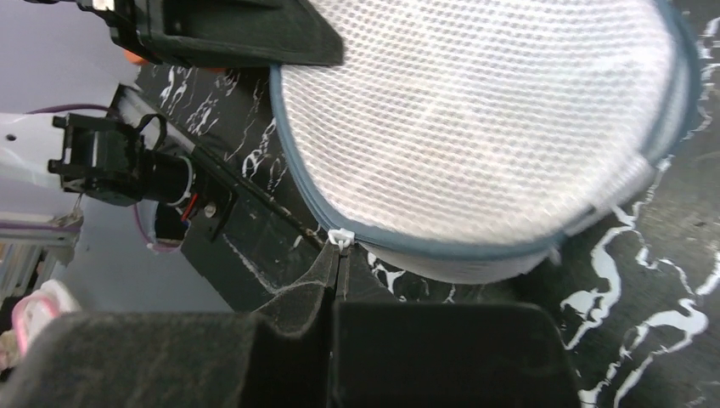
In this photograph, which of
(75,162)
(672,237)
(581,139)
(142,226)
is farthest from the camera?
(142,226)

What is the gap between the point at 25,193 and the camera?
2.041 ft

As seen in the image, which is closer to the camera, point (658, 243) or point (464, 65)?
point (464, 65)

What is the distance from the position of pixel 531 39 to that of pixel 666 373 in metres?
0.20

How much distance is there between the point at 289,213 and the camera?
385 mm

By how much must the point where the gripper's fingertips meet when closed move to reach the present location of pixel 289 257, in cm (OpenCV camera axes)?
(-6.5, 3.3, 22.7)

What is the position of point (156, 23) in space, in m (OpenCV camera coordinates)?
(-0.082, -0.074, 0.146)

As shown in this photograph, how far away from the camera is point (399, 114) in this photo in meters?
0.15

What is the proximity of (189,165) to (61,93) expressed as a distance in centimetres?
32.7

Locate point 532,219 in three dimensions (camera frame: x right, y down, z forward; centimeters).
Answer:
(5.8, 0.4, 12.3)

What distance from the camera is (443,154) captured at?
5.38 inches

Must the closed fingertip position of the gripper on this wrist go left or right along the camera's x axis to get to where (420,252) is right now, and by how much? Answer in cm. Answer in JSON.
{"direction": "right", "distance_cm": 2.9}

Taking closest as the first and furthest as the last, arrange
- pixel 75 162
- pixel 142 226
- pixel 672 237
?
pixel 672 237 < pixel 75 162 < pixel 142 226

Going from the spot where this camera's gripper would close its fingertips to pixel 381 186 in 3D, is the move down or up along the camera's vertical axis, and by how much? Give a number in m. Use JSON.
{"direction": "up", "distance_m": 0.026}

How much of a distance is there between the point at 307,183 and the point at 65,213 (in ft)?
2.46

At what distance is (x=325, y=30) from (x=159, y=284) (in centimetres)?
45.6

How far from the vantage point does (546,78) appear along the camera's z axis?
13.1cm

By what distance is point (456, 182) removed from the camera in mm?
132

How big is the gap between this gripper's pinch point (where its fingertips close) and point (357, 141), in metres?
0.04

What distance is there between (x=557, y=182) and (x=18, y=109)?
75.4 cm

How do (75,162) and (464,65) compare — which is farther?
(75,162)

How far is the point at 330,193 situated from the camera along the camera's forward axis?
144mm

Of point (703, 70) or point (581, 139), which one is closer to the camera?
point (581, 139)

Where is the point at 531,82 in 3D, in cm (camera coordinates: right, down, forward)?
(6.2, -4.5, 13.2)

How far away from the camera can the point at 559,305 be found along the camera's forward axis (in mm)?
239

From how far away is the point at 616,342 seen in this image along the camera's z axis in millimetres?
220

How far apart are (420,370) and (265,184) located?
0.40 meters
